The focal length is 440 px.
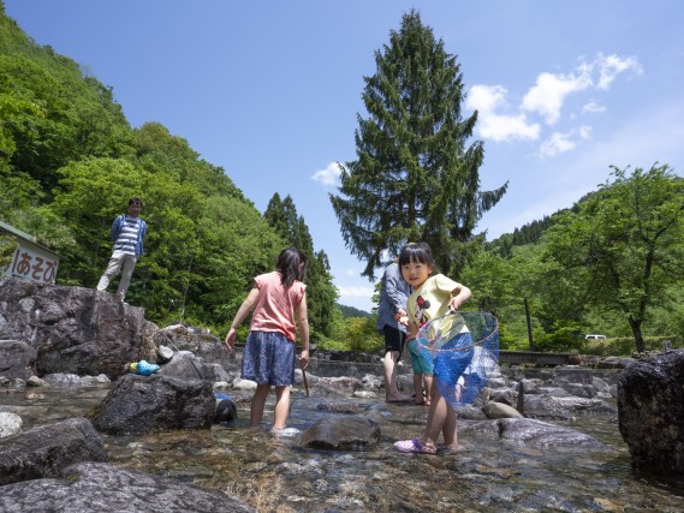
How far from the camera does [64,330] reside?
31.0 feet

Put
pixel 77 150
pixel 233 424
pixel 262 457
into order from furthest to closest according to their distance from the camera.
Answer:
pixel 77 150 > pixel 233 424 > pixel 262 457

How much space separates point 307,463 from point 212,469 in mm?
618

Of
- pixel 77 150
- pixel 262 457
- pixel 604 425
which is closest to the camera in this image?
pixel 262 457

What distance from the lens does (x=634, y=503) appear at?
2.36 m

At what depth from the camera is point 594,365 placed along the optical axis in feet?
64.3

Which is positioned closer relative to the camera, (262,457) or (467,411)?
(262,457)

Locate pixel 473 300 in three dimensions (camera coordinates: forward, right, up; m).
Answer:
(35.83, 10.59, -3.59)

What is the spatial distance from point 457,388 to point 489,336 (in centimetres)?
44

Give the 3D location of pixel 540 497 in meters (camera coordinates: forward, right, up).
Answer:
(2.41, 1.08, -1.31)

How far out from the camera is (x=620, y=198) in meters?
26.7

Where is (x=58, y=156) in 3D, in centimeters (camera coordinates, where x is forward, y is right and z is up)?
(3456, -2195, 772)

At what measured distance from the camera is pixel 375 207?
83.2 ft

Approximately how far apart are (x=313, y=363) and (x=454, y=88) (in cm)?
1869

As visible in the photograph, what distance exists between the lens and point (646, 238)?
25.8 metres

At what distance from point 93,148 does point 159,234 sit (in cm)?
1500

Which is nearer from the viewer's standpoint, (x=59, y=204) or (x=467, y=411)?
(x=467, y=411)

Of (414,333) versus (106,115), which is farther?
(106,115)

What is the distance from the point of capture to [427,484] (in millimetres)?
2587

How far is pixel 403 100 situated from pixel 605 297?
664 inches

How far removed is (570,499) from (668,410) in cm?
117

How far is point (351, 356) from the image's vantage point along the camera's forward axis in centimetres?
2176

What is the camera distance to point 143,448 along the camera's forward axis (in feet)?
11.0
